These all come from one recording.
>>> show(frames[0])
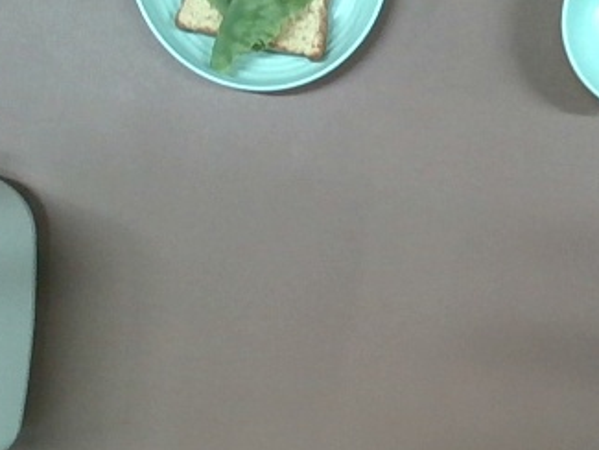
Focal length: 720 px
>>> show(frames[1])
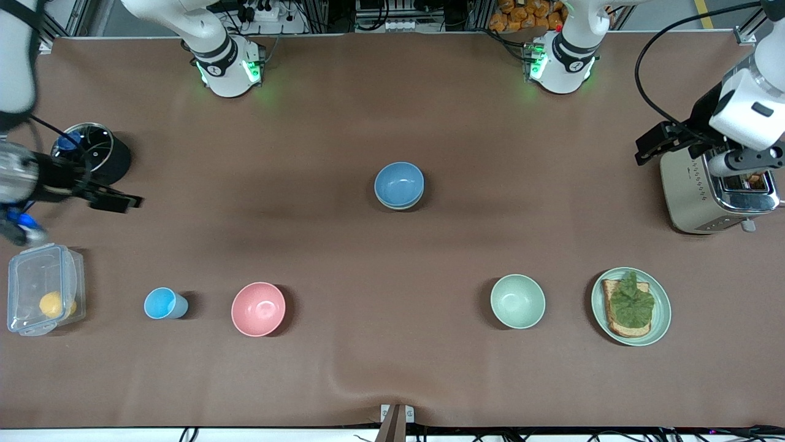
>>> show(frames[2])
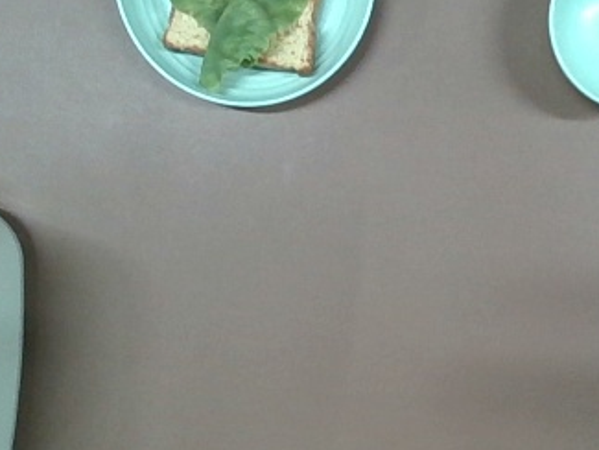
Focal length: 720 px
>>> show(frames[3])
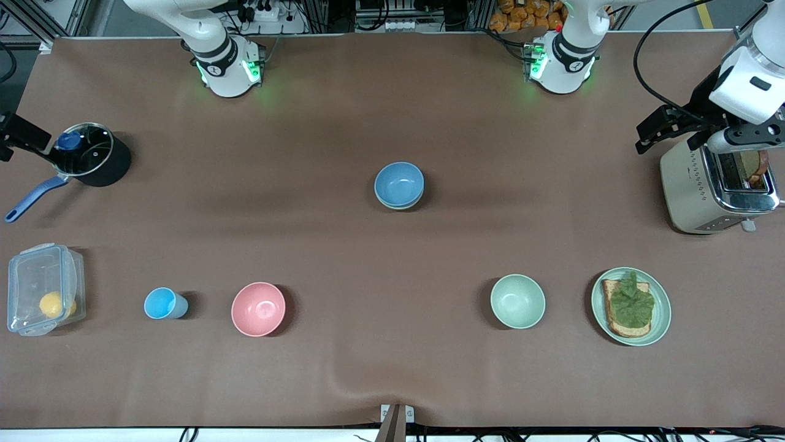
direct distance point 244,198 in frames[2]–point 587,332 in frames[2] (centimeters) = 31
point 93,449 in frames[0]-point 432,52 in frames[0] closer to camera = point 432,52 in frames[0]
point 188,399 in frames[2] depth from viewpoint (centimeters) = 62
